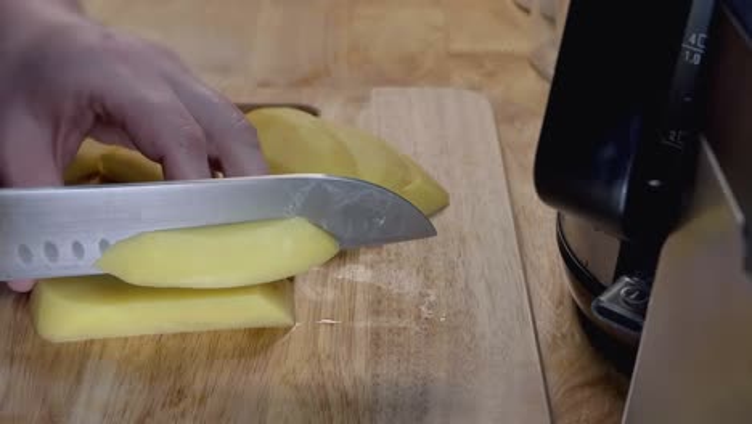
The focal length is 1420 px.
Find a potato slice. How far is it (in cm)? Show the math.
Position in the image: (150, 309)
Endpoints: (31, 309), (291, 305)
Apparent size = sqrt((291 - 31)^2 + (309 - 305)^2) = 260 px
Actual size ≈ 10.0 cm
Depth = focal length * actual size / apparent size = 1420 * 10.0 / 260 = 54.6 cm
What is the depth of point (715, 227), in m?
0.372
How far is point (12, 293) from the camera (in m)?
0.568
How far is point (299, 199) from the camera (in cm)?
53.6
